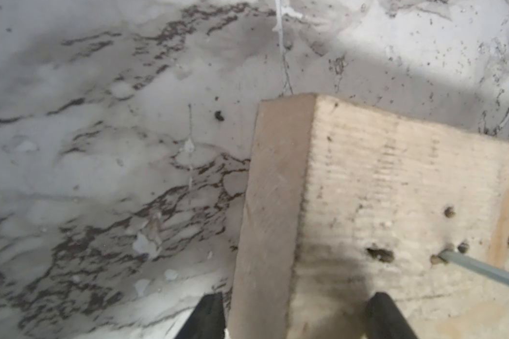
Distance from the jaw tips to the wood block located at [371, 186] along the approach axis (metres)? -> 0.016 m in the pointing direction.
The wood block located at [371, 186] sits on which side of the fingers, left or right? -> That's right.
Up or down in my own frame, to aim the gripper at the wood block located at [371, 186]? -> Go up.
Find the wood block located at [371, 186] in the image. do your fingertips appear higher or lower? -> The fingertips are lower in the image.
